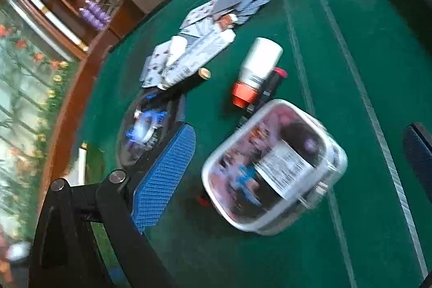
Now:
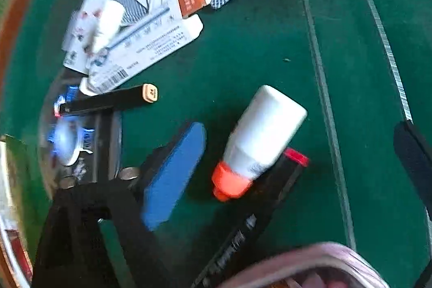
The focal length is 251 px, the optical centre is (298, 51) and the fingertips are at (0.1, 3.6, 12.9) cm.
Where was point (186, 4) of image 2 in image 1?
[222, 24]
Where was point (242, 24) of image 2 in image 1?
[254, 27]
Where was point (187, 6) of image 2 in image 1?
[223, 25]
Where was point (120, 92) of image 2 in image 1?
[186, 79]
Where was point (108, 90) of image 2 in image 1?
[177, 82]
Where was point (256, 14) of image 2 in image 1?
[262, 19]
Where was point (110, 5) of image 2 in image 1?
[176, 40]
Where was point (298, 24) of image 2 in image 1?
[282, 17]
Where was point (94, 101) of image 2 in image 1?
[168, 91]
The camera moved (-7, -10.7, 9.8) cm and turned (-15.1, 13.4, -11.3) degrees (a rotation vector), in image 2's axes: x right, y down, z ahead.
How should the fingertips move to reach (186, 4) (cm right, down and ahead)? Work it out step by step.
In image 1: (222, 24)
Lens distortion: noticeable, but triangulation still works here
Without the rotation = (222, 24) rotated by (15.1, -13.4, 11.3) degrees = (158, -78)
Parallax in y = -78 - 4 = -82 px
Pixels from centre = -78 - 51 = -129 px
Depth = (focal length * move down - pixels from centre * move ahead) / parallax = (251 * (-10.7) - (-129) * 9.8) / (-82) = (-2685.7 - (-1264.2)) / (-82) = -1421.5 / (-82) = 17.3 cm
Right of the camera ~ -8.5 cm
Down from the camera ~ -3.5 cm
From the fingertips = (right, down, depth) - fingertips = (-8.5, -3.5, 17.3) - (0.1, 3.6, 12.9) = (-8.6, -7.1, 4.4) cm
Is that point where the fingertips would close? no
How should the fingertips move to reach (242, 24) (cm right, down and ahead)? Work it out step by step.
In image 1: (254, 27)
Lens distortion: small
Without the rotation = (254, 27) rotated by (15.1, -13.4, 11.3) degrees = (198, -64)
Parallax in y = -64 - 24 = -88 px
Pixels from centre = -64 - 51 = -115 px
Depth = (focal length * move down - pixels from centre * move ahead) / parallax = (251 * (-10.7) - (-115) * 9.8) / (-88) = (-2685.7 - (-1127)) / (-88) = -1558.7 / (-88) = 17.7 cm
Right of the camera = (x - centre x) * depth / focal length = (242 - 298) * 17.7 / 251 = -3.9 cm
Down from the camera = (y - centre y) * depth / focal length = (24 - 51) * 17.7 / 251 = -1.9 cm
From the fingertips = (right, down, depth) - fingertips = (-3.9, -1.9, 17.7) - (0.1, 3.6, 12.9) = (-4.0, -5.5, 4.8) cm
Is that point where the fingertips would close? no
